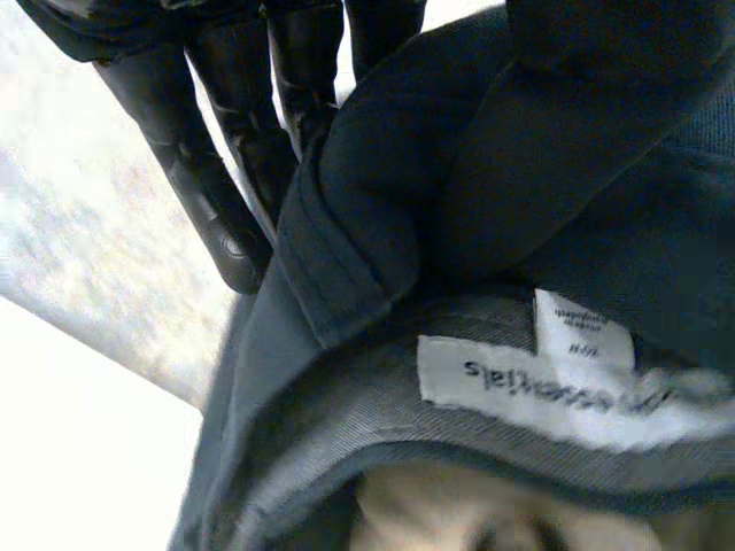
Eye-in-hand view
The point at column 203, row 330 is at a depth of fifty centimetres.
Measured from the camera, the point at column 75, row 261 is forty-six centimetres away.
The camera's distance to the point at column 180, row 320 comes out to fifty centimetres.
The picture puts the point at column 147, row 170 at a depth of forty-seven centimetres.
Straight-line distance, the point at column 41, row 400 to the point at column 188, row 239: twenty centimetres.
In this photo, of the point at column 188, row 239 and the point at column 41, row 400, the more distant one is the point at column 188, row 239.
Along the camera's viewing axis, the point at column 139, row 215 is forty-seven centimetres out.
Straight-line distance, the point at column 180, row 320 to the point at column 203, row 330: three centimetres.
